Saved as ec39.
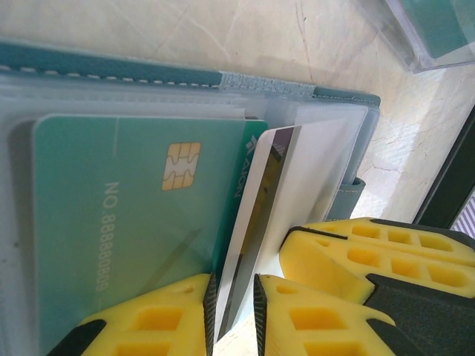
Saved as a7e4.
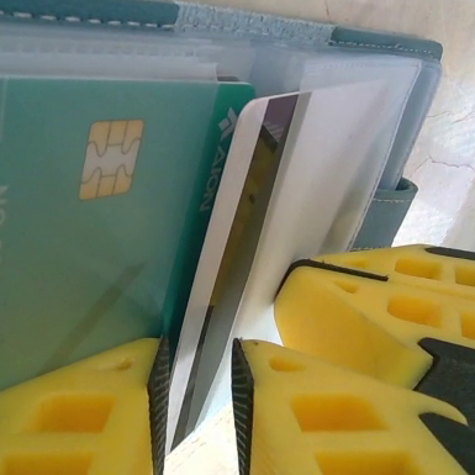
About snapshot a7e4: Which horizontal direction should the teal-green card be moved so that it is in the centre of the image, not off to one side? Right.
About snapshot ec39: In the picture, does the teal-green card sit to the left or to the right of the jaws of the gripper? Left.
